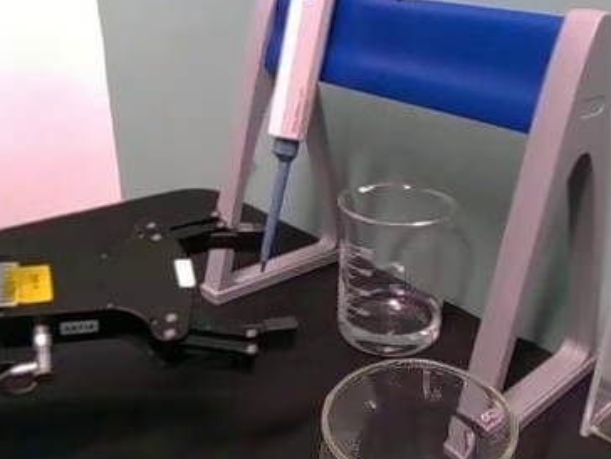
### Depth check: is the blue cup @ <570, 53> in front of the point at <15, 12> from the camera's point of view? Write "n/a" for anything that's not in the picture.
n/a

